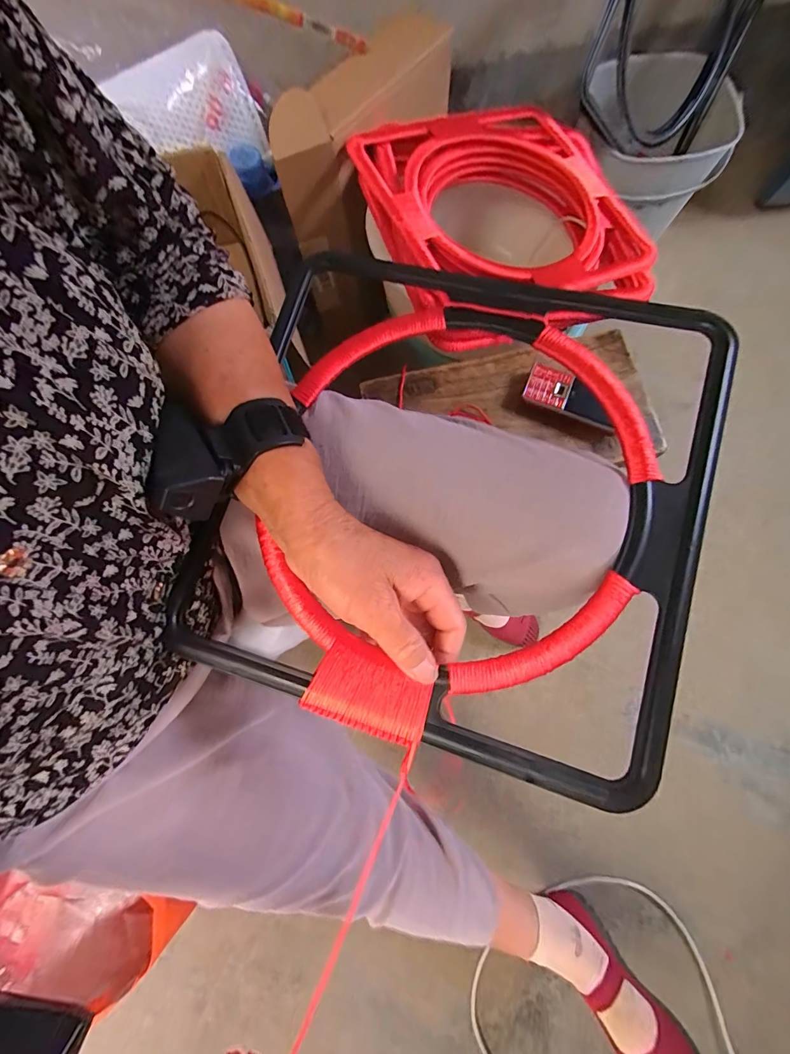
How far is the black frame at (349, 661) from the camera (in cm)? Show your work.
Opposite edges: (148, 473), (697, 573)
Real size ≈ 38.4 cm
Size in pixels = √((697 - 148)² + (573 - 473)²) = 558 px
Focal length ≈ 400 px
Distance from the camera = focal length · real size / size in pixels = 400 · 38.4 / 558 = 27.5 cm
